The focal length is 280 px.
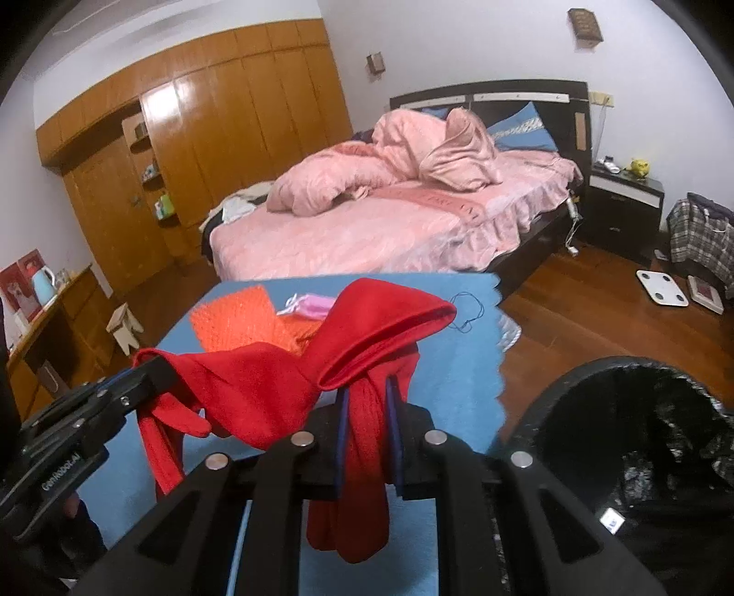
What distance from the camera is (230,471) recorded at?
62mm

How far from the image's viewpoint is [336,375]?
0.11m

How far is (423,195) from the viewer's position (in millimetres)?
943

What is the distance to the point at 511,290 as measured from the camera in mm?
1095

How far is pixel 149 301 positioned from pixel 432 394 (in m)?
2.91

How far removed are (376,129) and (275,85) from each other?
2.20 metres

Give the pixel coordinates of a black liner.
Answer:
[642,436]

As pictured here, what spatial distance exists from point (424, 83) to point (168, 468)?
2915 mm

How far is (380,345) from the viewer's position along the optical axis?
116 mm

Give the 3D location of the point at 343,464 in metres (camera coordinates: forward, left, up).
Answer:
(0.076, 0.007, -0.046)

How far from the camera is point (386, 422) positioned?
0.313ft

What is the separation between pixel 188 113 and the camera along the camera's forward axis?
1904 millimetres

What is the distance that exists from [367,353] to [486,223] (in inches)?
34.77

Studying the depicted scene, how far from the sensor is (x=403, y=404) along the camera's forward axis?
98 mm

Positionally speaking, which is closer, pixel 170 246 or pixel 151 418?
pixel 151 418

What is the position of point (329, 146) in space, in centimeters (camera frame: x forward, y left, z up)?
(306.5, 47.0, 207.8)

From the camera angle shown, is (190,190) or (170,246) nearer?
(190,190)

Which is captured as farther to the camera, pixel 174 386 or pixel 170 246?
pixel 170 246
